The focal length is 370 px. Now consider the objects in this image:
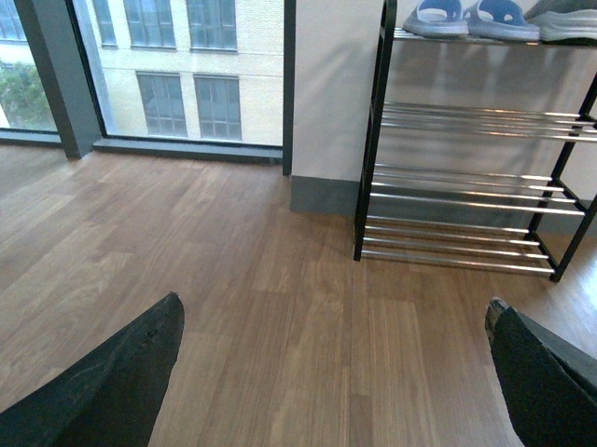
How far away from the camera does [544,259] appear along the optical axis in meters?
0.96

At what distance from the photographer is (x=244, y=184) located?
4.413 feet

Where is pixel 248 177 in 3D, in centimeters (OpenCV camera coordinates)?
(-18.5, -19.3, 139.3)

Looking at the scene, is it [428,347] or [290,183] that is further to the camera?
[290,183]

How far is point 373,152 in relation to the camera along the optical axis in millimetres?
817

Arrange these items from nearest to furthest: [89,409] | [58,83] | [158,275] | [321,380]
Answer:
[89,409]
[321,380]
[158,275]
[58,83]

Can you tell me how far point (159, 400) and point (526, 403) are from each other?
8.2 cm

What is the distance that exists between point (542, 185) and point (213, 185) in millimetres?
1023

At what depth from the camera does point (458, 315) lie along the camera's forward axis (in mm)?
802

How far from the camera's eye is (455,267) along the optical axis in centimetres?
93.9

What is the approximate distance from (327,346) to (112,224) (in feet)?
2.46

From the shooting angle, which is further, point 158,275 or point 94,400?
point 158,275

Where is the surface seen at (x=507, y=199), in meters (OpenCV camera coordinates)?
(0.578, -0.081, 1.019)

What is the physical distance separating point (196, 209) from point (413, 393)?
0.82m

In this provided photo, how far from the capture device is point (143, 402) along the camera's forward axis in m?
0.08

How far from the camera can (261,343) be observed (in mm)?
735

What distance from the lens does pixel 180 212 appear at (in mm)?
1164
